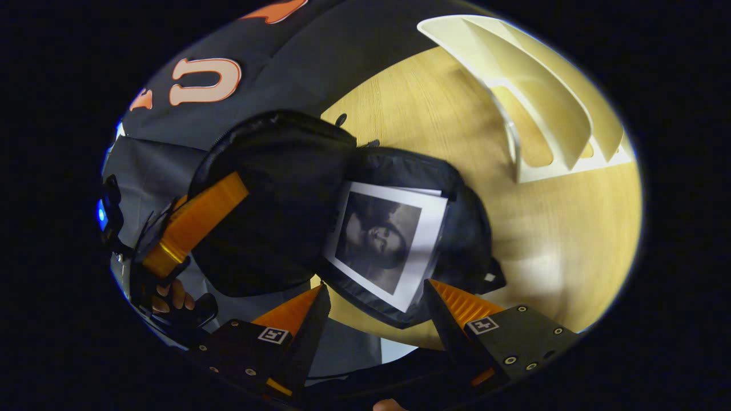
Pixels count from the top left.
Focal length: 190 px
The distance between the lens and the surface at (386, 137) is 38 centimetres.
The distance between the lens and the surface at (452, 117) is 26 centimetres.
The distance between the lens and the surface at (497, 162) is 20 centimetres.
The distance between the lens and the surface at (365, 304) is 30 centimetres.
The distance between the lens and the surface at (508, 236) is 18 centimetres.
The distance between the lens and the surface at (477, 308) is 9 centimetres.
